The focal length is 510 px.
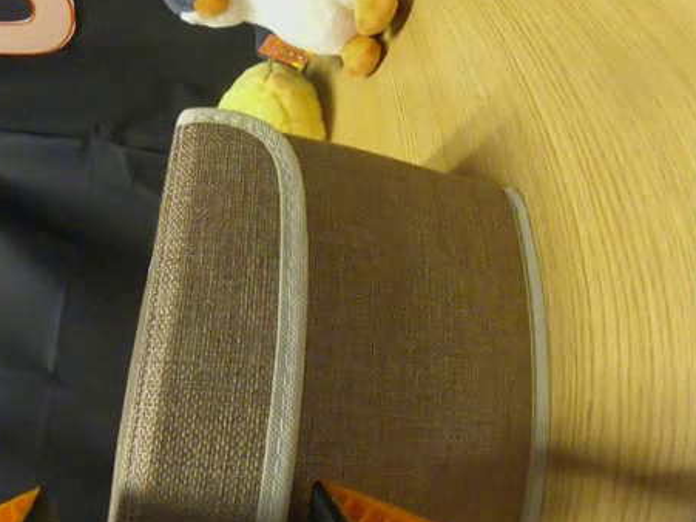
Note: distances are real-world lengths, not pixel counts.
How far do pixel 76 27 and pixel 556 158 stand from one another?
82.4 centimetres

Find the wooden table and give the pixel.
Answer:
(605, 113)

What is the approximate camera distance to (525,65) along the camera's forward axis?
0.26 metres

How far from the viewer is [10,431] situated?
0.79 m

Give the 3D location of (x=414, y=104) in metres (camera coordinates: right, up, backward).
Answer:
(0.059, 0.138, -0.382)

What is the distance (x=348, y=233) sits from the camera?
7.64 inches

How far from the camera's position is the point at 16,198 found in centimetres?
96.2

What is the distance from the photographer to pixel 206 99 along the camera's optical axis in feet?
3.09

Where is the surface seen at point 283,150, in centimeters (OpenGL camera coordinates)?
(-2.2, 4.7, -18.3)

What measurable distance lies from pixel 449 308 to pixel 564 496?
105 mm

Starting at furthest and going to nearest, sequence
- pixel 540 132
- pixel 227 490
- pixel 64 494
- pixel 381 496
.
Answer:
pixel 64 494
pixel 540 132
pixel 381 496
pixel 227 490

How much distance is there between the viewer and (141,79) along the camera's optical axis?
85.9 cm

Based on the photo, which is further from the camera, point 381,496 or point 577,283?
point 577,283

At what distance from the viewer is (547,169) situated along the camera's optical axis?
240 mm

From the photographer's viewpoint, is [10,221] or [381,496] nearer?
[381,496]

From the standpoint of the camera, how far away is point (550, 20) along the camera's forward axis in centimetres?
23.4

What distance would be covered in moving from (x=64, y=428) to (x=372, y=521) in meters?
0.95

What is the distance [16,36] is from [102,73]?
0.627ft
